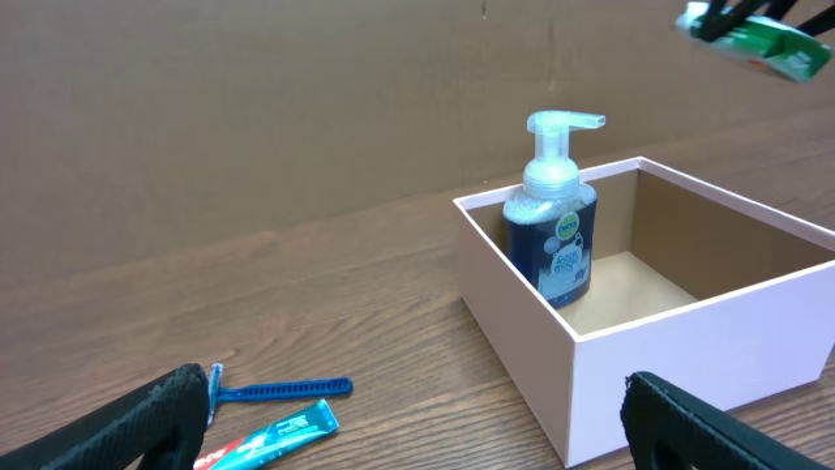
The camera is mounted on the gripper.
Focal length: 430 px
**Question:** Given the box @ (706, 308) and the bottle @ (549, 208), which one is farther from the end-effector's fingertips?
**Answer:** bottle

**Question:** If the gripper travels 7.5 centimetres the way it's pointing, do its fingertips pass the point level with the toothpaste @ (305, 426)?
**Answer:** No

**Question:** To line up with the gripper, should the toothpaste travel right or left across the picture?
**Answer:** right

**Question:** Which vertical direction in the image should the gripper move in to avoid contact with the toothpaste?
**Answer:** up

